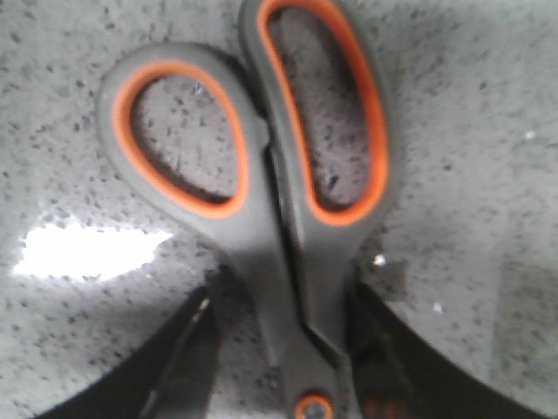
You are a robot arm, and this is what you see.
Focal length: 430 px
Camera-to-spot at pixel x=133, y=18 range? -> Approximately 4.4 inches
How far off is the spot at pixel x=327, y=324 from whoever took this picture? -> Approximately 4.6 inches
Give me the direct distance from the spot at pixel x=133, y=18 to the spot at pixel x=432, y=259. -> Approximately 4.3 inches
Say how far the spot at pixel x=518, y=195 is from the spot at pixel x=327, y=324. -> Approximately 2.8 inches
